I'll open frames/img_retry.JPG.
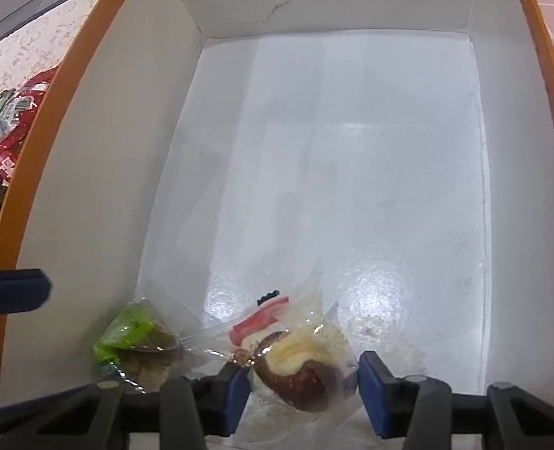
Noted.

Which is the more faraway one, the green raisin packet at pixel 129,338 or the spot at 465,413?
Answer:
The green raisin packet at pixel 129,338 is deeper.
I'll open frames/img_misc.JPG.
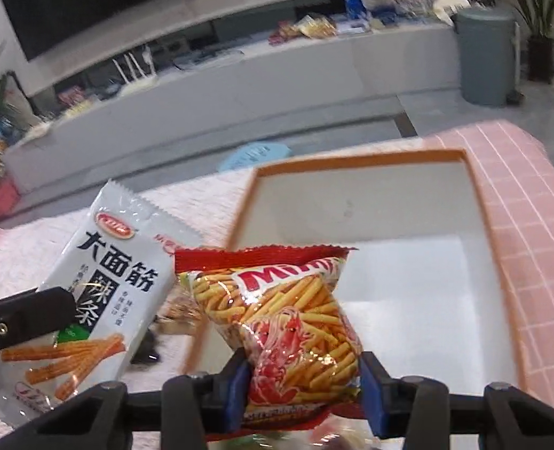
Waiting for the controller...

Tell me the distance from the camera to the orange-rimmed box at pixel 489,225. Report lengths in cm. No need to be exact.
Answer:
27 centimeters from the camera.
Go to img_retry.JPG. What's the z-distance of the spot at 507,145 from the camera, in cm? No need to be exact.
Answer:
Maybe 17 centimeters.
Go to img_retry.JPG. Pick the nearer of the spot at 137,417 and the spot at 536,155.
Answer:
Going with the spot at 137,417.
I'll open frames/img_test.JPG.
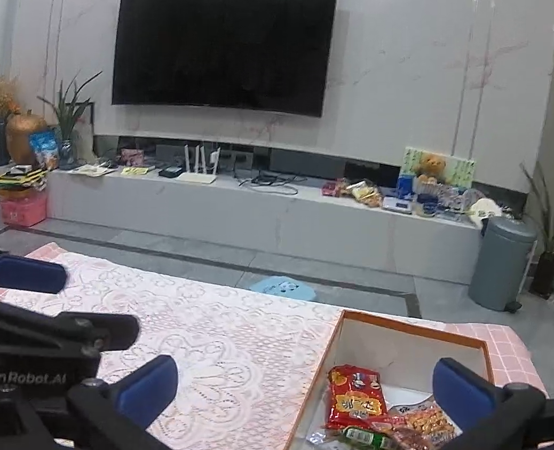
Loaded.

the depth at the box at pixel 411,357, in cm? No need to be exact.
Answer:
I'd estimate 51 centimeters.
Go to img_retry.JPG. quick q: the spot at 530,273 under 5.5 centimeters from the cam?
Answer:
Nope.
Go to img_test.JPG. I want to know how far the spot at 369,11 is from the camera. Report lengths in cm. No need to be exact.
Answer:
That's 178 centimeters.
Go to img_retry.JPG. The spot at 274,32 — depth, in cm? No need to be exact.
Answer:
Close to 28 centimeters.
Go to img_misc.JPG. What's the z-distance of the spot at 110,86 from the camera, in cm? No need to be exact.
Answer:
191 centimeters or so.
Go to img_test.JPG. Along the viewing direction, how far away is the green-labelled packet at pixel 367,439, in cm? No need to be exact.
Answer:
Estimated at 39 centimeters.
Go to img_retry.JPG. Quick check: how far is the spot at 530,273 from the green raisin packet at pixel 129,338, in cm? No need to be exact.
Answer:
Straight line: 18 centimeters.
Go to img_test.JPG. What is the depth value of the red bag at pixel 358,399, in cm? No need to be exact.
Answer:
The depth is 45 centimeters.
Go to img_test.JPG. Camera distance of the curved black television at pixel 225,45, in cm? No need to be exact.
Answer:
Roughly 190 centimeters.
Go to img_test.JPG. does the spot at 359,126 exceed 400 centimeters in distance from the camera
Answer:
Nope.
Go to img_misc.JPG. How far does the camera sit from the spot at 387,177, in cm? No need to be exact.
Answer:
The camera is 38 centimeters from the spot at 387,177.
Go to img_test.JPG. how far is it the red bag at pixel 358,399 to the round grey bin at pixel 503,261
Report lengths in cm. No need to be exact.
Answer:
Roughly 140 centimeters.
